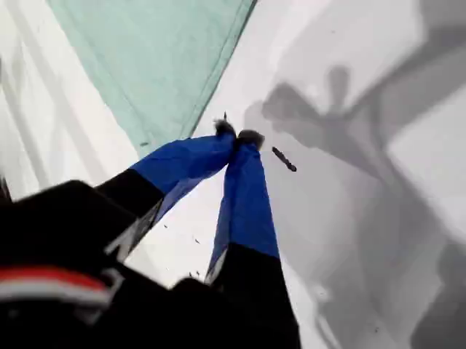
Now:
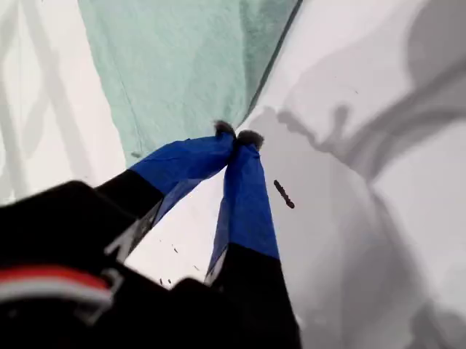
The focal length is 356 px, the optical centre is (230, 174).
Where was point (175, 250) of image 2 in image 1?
[196, 241]
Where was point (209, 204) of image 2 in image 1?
[214, 185]
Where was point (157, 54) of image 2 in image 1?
[138, 49]
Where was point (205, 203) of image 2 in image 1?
[211, 185]
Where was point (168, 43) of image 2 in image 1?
[145, 35]
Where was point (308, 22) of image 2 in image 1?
out of view
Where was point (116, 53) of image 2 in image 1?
[105, 62]
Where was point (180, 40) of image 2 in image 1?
[154, 27]
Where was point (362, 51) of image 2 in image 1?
out of view
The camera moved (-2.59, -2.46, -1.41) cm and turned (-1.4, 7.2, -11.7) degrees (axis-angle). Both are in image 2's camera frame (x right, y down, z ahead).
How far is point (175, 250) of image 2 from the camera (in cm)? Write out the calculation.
Match in image 1: (196, 241)
Lens distortion: small
With the camera's turn undone = (196, 241) rotated by (1.4, -7.2, 11.7) degrees = (138, 220)
Disparity in x = 138 - 175 = -37 px
Pixels from centre = 138 - 230 = -92 px
Depth = (focal length * move right - pixels from centre * move ahead) / disparity = (356 * (-2.59) - (-92) * (-1.41)) / (-37) = (-922.04 - 129.72) / (-37) = -1051.76 / (-37) = 28.4 cm
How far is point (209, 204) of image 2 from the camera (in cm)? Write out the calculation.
Match in image 1: (214, 185)
Lens distortion: small
With the camera's turn undone = (214, 185) rotated by (1.4, -7.2, 11.7) degrees = (168, 168)
Disparity in x = 168 - 209 = -41 px
Pixels from centre = 168 - 230 = -62 px
Depth = (focal length * move right - pixels from centre * move ahead) / disparity = (356 * (-2.59) - (-62) * (-1.41)) / (-41) = (-922.04 - 87.42) / (-41) = -1009.46 / (-41) = 24.6 cm
